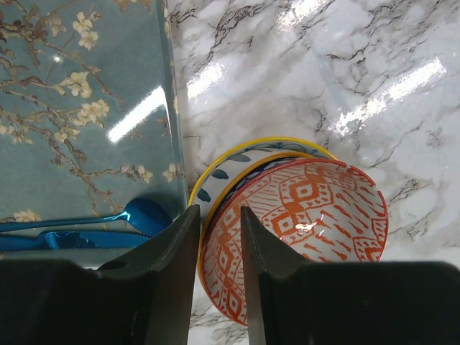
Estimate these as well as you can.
Going by the photo, to move the blue-and-yellow bowl seen at (228, 160) to where the tray seen at (79, 108) is, would you go right or left?
Options: left | right
left

With the tray seen at (79, 108) as the reference, is the blue-and-yellow bowl seen at (228, 160) down or up on screen?
Options: down | up
down

